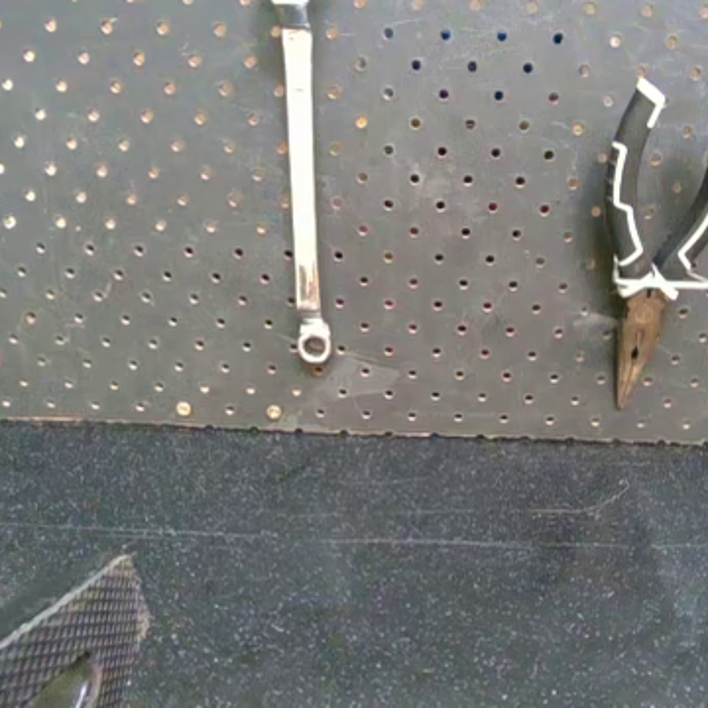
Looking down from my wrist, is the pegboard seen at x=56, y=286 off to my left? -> yes
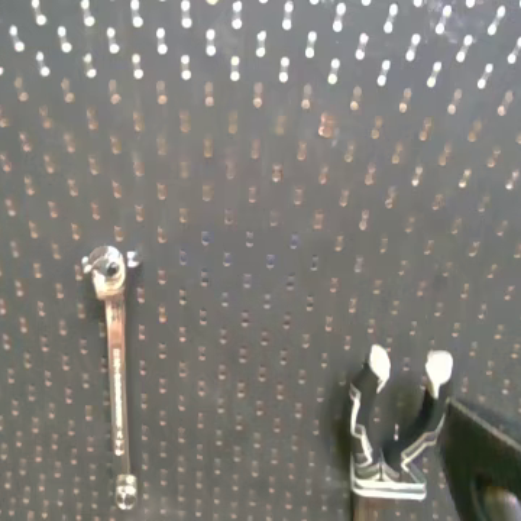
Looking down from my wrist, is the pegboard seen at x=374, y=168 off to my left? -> no
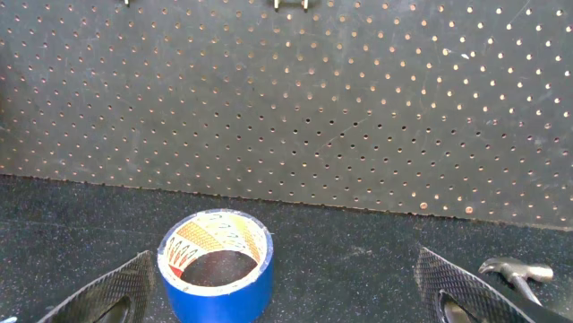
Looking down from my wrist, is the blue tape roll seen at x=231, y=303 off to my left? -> yes
